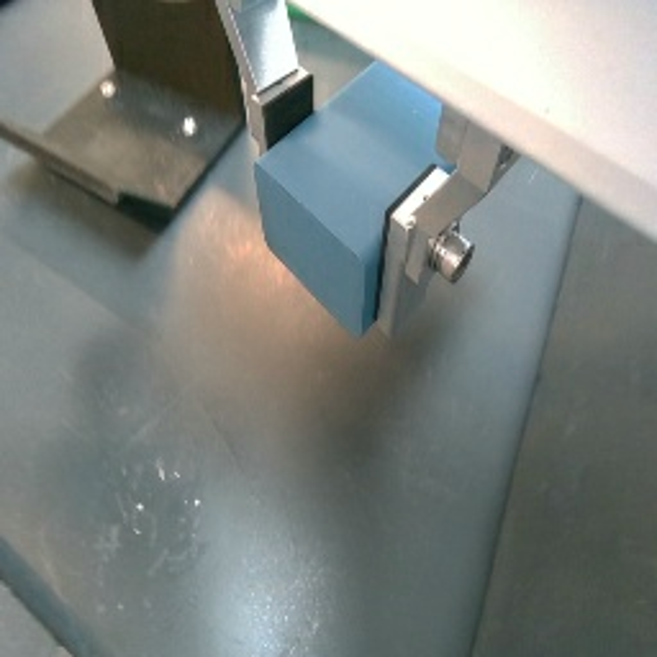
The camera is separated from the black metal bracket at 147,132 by 265 mm.
